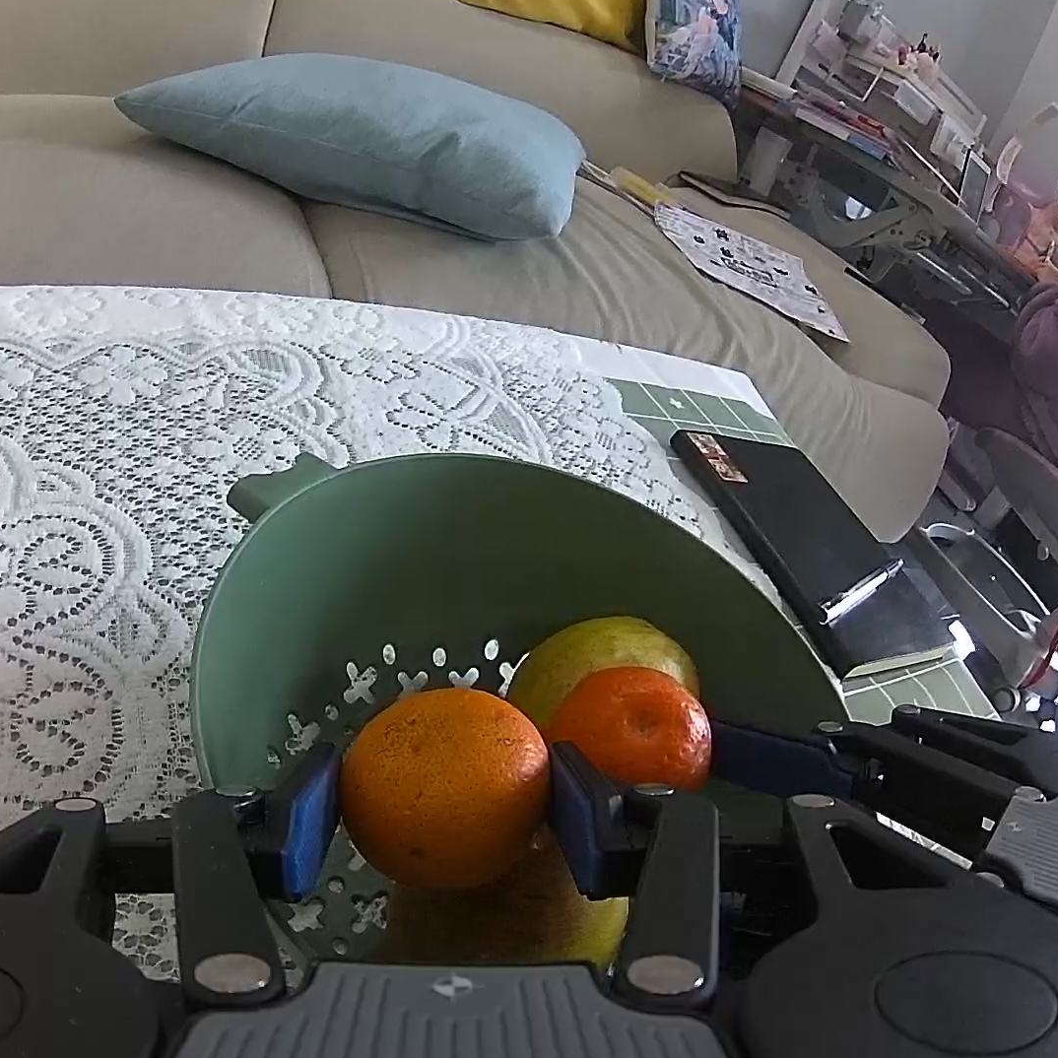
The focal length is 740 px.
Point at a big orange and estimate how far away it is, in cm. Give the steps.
Pixel: (444, 791)
Opposite edges: (340, 788), (549, 788)
Size in the image = 549 - 340 = 209 px
True size ~ 3.9 cm
Depth = focal length * true size / size in the image = 740 * 3.9 / 209 = 13.8 cm
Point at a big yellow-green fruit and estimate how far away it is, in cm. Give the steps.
Pixel: (581, 649)
Opposite edges: (509, 688), (683, 648)
Size in the image = sqrt((683 - 509)**2 + (688 - 648)**2) = 179 px
True size ~ 6.0 cm
Depth = focal length * true size / size in the image = 740 * 6.0 / 179 = 24.8 cm
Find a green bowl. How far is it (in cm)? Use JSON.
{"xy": [373, 582], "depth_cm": 23.8}
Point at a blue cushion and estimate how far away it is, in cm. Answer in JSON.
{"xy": [406, 142], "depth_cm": 57.1}
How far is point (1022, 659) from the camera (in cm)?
116.7
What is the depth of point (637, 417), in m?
0.50
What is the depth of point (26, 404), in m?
0.31
